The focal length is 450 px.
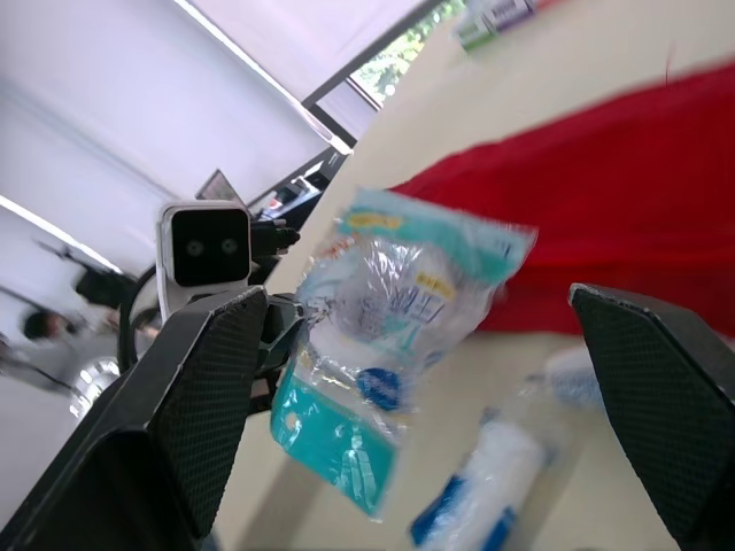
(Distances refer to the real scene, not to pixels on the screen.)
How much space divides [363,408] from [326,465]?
1.10 inches

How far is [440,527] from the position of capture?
0.199 m

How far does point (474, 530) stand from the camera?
0.633 feet

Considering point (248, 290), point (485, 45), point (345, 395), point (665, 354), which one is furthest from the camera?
point (485, 45)

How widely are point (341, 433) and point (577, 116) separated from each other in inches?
10.71

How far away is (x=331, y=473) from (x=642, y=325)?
137 millimetres

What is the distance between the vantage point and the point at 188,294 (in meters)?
0.231

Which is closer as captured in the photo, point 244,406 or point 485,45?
point 244,406

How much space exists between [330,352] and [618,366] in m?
0.126

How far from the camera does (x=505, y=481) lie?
200 mm

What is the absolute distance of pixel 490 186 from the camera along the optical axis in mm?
350

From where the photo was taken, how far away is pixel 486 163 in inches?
14.67

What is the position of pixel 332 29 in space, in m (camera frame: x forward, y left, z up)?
(1.112, 0.092, 0.622)

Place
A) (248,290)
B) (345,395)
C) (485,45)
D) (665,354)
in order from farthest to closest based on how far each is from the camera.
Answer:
(485,45)
(345,395)
(248,290)
(665,354)

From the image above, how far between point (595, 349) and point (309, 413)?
12.5 cm

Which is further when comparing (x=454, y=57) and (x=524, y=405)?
(x=454, y=57)

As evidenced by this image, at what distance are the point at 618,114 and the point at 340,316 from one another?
224 millimetres

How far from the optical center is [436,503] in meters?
0.209

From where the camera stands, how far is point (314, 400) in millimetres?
187

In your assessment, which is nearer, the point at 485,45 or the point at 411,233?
the point at 411,233

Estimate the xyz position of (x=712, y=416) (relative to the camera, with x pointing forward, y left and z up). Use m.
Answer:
(0.060, -0.047, -0.019)

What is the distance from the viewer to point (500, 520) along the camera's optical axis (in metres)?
0.194

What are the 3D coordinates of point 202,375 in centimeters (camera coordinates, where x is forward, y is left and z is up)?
(6.8, 2.5, -1.5)
